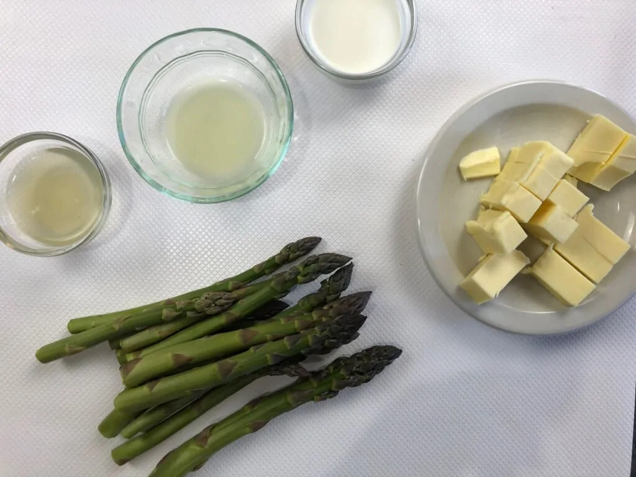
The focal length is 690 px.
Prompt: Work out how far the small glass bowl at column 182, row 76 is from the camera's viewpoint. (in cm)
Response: 41.6 cm

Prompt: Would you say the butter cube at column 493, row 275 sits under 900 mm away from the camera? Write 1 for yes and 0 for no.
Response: 1

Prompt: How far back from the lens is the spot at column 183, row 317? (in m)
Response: 0.404 m

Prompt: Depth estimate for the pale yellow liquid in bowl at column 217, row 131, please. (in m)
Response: 0.403 m

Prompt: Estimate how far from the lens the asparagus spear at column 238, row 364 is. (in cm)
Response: 38.2 cm

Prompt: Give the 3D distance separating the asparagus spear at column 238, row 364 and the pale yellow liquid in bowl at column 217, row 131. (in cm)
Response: 13.5 cm

